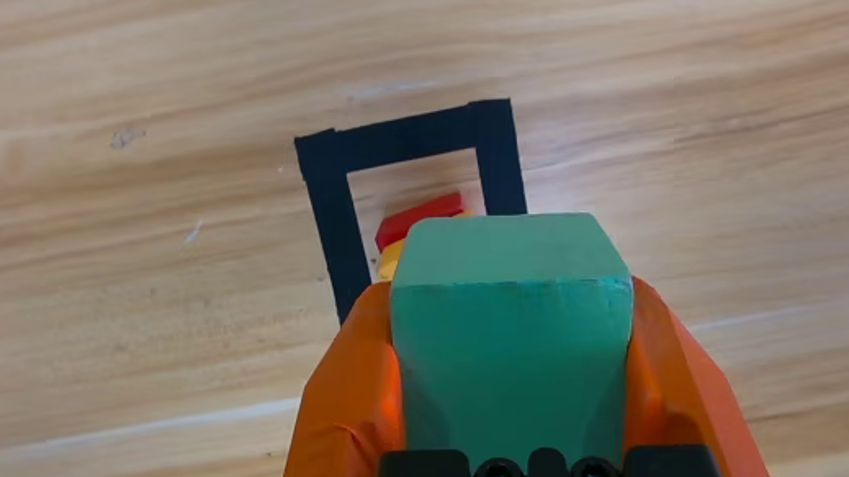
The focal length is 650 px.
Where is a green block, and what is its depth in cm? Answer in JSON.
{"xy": [509, 304], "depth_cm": 10.9}
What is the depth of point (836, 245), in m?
0.32
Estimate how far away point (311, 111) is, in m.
0.30
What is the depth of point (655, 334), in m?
0.11
